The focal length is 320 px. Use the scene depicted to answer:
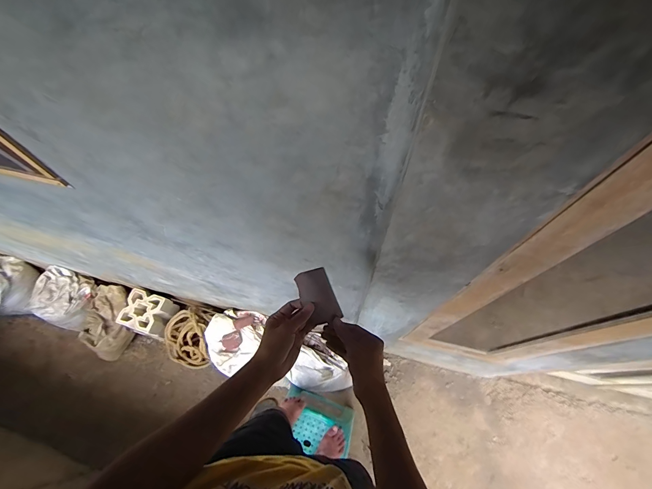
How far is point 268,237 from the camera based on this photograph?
69.4 cm

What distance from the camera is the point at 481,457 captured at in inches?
63.42

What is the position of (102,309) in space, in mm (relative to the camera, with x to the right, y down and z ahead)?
(-1154, 337, 1647)

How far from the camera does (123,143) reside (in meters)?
0.482

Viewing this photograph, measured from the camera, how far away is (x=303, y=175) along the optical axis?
1.479 ft

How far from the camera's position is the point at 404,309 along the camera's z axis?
0.845 m

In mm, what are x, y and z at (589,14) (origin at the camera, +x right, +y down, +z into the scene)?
(154, -134, 186)

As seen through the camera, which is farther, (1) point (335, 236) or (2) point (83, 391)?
(2) point (83, 391)

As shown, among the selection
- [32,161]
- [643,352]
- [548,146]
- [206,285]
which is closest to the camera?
[548,146]

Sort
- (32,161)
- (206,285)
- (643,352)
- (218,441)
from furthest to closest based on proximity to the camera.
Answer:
(206,285) → (643,352) → (32,161) → (218,441)

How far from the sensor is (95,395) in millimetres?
1681

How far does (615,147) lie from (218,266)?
0.944 meters

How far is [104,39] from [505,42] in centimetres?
35.9

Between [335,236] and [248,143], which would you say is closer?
[248,143]

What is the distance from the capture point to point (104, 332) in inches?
63.92

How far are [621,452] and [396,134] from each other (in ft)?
7.215

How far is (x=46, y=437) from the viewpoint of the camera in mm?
1589

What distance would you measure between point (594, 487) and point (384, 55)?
2257 mm

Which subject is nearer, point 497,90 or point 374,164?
point 497,90

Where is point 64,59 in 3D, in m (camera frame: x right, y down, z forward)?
(-0.285, -0.201, 0.348)

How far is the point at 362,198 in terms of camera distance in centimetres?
46.7

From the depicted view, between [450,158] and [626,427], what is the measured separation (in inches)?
84.86

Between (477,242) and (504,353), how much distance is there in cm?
90.6
